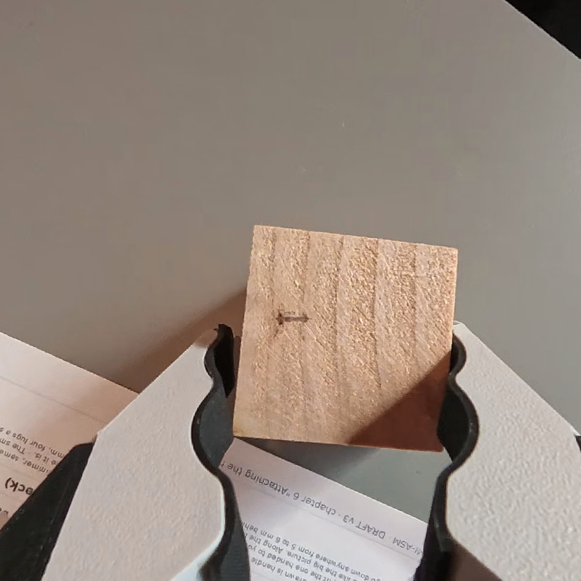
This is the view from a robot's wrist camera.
What depth does the camera see the spot at pixel <196, 543> at, in inches? Answer: 2.7 inches
How far from the camera would you say the spot at pixel <556, 136> is, in inches? Answer: 7.1 inches
For the spot at pixel <527, 524> and the spot at pixel <18, 284>, whose distance to the camera is larger? Answer: The spot at pixel <18, 284>
